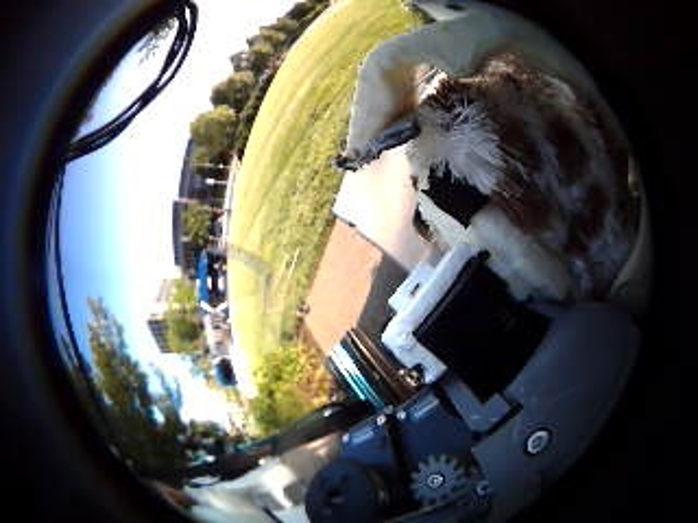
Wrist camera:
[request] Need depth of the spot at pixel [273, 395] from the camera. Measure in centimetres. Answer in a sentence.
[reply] The spot at pixel [273, 395] has a depth from the camera of 137.3 centimetres.
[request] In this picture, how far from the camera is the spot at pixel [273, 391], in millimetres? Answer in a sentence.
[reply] Seen from the camera, the spot at pixel [273, 391] lies at a depth of 1405 millimetres.
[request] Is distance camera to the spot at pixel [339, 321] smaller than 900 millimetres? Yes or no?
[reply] no
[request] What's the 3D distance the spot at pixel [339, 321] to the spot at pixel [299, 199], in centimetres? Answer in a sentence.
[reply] The vector from the spot at pixel [339, 321] to the spot at pixel [299, 199] has a length of 160.8 centimetres.
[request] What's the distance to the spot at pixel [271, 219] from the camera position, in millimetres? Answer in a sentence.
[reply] The spot at pixel [271, 219] appears at a camera distance of 3009 millimetres.
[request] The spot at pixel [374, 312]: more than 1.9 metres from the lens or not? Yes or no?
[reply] no
